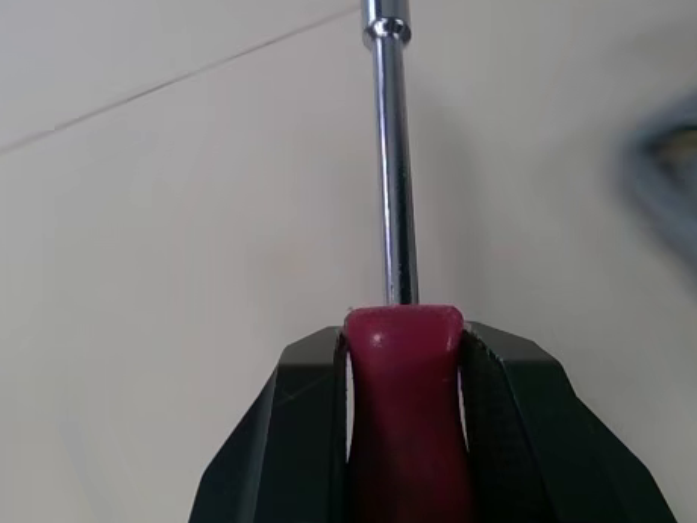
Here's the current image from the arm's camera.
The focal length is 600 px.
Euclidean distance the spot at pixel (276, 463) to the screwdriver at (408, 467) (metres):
0.023
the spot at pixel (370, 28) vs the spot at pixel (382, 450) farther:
spot at pixel (370, 28)
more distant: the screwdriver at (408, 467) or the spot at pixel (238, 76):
spot at pixel (238, 76)
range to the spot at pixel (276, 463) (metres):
0.062
